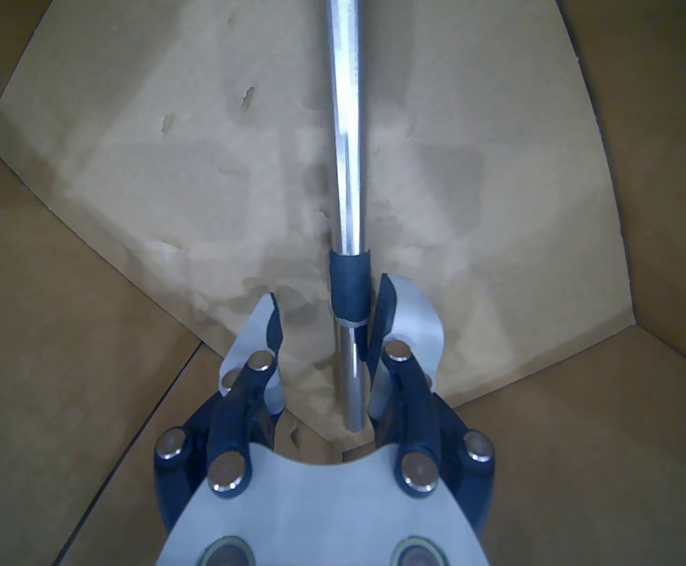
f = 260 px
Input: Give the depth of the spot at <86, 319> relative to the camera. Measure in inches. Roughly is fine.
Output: 4 inches.
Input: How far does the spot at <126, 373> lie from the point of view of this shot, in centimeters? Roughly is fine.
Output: 10 centimeters.
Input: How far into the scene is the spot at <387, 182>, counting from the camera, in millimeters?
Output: 111 millimeters.
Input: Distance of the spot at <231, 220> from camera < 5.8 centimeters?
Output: No.
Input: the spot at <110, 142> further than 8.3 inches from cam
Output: No.
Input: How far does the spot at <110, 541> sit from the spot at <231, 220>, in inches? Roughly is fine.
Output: 5 inches.
